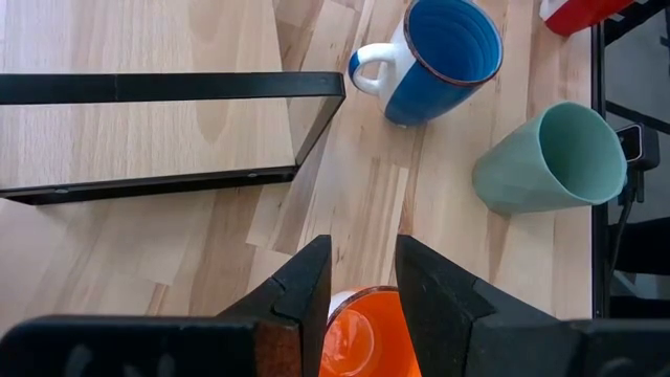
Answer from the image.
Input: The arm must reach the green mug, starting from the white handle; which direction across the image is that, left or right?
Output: right
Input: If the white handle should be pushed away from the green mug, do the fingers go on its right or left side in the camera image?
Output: right
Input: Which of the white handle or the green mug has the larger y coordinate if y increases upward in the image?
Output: the white handle
